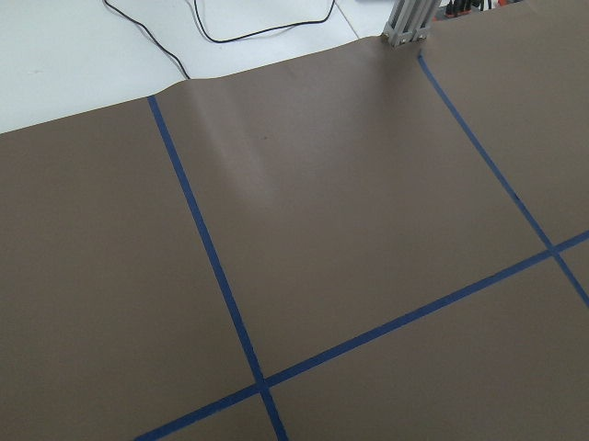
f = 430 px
Which is closer to the camera if you compare the spot at 575,301 and the spot at 424,73? The spot at 575,301.
Which is closer to the camera if you compare the spot at 421,179 and the spot at 143,381? The spot at 143,381.
How far apart are the spot at 421,179 and the spot at 383,157 in real space, point to point? Roughly 59 millimetres.
depth of the spot at 249,180 Roughly 540 millimetres.
Guess how far the spot at 290,147 is from the lens. Roughly 566 millimetres.
The spot at 383,157 — depth? Roughly 576 millimetres.
How far from the spot at 575,301 is the spot at 143,381? Roughly 507 millimetres.
